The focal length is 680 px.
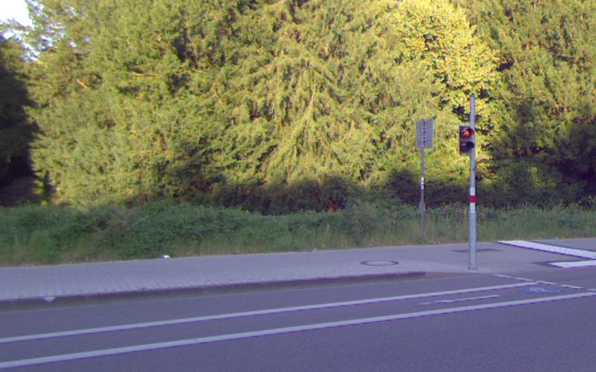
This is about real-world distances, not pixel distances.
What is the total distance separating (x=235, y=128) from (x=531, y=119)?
16.9 m

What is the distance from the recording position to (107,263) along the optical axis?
14.0 metres

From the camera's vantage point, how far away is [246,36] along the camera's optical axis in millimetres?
37090

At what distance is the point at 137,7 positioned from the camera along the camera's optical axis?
33907mm

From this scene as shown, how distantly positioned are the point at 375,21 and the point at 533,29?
10651mm

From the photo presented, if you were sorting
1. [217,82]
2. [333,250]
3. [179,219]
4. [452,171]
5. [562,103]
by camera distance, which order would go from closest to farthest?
[333,250] → [179,219] → [452,171] → [217,82] → [562,103]

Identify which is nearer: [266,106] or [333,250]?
[333,250]

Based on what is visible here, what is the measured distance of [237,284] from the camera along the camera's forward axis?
1158 cm

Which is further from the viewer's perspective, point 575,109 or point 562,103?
point 562,103

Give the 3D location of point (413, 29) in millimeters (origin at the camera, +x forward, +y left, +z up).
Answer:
(38709, -6694, 8733)

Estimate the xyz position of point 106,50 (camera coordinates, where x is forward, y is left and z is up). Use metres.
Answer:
(35.88, 9.17, 6.44)

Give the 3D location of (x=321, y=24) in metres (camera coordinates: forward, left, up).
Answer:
(36.43, -1.31, 8.31)

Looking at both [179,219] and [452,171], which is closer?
[179,219]

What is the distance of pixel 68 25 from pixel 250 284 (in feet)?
113

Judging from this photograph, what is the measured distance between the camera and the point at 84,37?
42677 millimetres

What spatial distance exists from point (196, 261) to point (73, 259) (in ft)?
9.40

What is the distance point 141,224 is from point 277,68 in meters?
19.8

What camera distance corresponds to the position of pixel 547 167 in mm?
36767

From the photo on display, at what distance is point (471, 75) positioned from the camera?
36.7 metres

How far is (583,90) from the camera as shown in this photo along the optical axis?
34.9 meters

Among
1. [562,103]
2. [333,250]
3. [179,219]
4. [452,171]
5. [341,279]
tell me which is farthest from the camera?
[562,103]

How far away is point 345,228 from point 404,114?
1768 cm

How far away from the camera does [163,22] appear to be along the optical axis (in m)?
33.5
